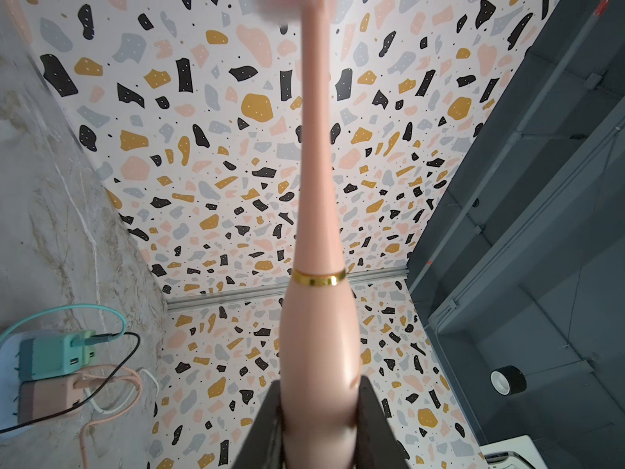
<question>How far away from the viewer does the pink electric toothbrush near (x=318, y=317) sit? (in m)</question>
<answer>About 0.065 m.</answer>
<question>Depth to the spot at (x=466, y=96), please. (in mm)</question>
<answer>About 664 mm.</answer>
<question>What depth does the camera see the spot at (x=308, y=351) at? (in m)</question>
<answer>About 0.064 m.</answer>
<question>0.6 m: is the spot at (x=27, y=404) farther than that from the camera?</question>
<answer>No.</answer>
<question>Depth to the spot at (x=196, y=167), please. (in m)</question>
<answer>About 0.611 m.</answer>
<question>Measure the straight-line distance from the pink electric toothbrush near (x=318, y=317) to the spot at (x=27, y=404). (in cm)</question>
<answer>About 39.2 cm.</answer>
